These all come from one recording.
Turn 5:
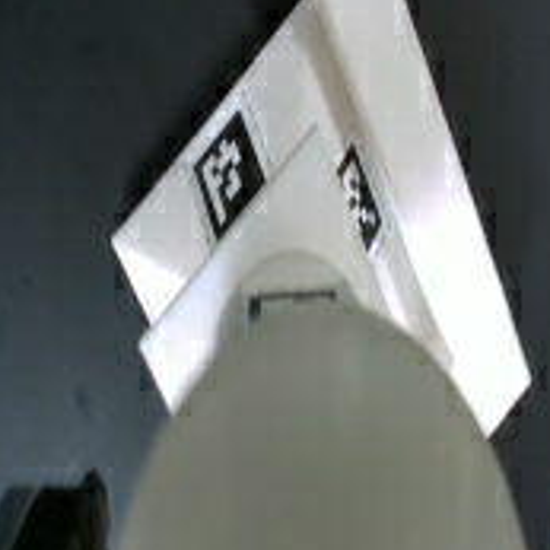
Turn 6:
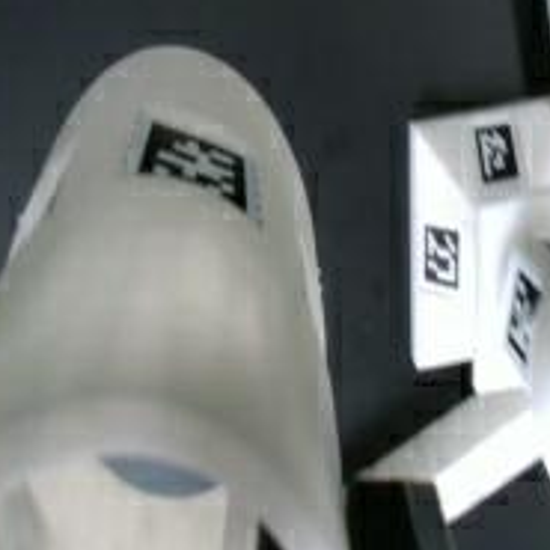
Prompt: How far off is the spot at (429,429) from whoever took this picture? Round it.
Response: 12 inches

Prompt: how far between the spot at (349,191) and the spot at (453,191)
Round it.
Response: 2 inches

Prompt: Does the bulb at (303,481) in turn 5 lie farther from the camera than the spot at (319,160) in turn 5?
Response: no

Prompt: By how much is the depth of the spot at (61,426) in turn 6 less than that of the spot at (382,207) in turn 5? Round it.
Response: 5 inches

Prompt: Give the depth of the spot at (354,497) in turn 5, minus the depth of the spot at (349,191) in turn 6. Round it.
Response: -8 inches

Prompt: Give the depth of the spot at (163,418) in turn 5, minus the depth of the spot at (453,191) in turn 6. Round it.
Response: -2 inches

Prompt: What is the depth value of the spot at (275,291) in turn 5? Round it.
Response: 5 inches

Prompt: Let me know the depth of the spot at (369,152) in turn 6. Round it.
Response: 11 inches

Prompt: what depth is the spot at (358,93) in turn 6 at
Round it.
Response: 10 inches

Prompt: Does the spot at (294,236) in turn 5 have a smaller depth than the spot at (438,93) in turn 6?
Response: yes

